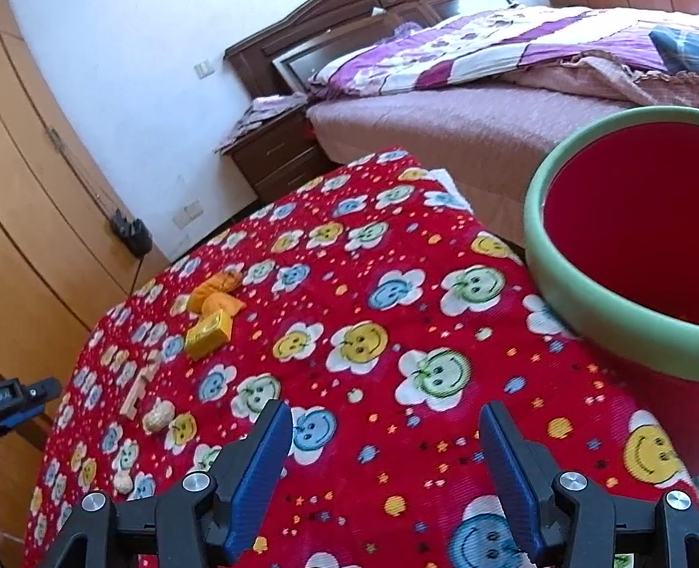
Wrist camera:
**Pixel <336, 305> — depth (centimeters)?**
From the lens, pixel <336, 305> is about 25.6cm away.

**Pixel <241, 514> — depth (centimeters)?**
From the lens, pixel <241, 514> is about 7.0cm away.

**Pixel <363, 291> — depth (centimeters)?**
From the lens, pixel <363, 291> is about 25.3cm away.

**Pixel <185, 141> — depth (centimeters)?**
From the lens, pixel <185, 141> is about 184.1cm away.

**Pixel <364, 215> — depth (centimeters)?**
From the lens, pixel <364, 215> is about 33.8cm away.

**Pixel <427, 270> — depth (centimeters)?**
From the lens, pixel <427, 270> is about 23.4cm away.

